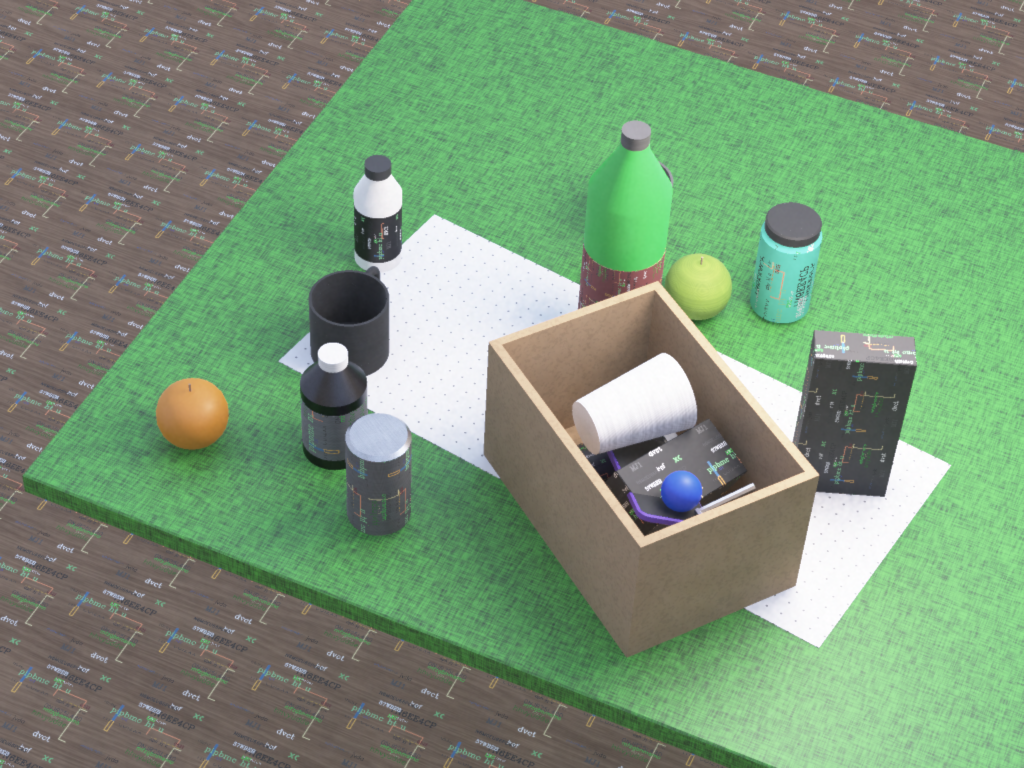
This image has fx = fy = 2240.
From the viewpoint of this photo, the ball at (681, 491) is 215 centimetres away.
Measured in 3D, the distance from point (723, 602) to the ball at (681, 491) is 14 centimetres.
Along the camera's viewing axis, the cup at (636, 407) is 220 centimetres out.
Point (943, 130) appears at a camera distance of 278 centimetres.
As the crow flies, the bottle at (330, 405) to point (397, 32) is 76 centimetres.
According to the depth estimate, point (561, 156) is 272 centimetres from the camera.
